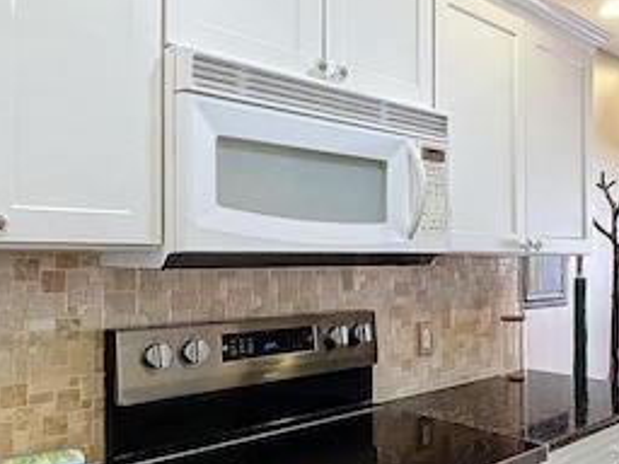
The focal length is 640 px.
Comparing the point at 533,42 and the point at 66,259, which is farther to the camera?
the point at 533,42

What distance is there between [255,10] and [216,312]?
0.81 meters

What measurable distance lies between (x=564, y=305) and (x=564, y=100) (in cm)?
113

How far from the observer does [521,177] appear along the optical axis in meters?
2.15

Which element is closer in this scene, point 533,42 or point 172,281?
point 172,281

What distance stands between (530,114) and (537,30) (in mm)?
322

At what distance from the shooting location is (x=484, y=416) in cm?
198

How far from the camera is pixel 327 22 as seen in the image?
167 cm

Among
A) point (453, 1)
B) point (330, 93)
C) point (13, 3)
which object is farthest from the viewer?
point (453, 1)

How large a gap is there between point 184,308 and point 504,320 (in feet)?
4.55

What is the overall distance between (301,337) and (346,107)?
712 millimetres

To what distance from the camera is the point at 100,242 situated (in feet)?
4.41

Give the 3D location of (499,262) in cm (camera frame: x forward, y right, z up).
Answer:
(266, 83, -13)

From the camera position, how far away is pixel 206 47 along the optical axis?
1.48 m

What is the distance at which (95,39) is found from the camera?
1.34m

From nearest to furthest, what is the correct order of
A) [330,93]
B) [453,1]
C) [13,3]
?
[13,3], [330,93], [453,1]

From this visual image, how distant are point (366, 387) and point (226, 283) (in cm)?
62

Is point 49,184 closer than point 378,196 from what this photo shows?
Yes

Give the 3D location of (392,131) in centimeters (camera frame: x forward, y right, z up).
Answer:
(174, 24, 27)

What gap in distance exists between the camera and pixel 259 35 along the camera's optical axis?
5.10 ft

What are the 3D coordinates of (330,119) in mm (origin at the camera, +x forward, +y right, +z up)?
(1615, 67, 277)

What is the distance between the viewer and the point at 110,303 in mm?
1686

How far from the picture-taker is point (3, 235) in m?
1.25
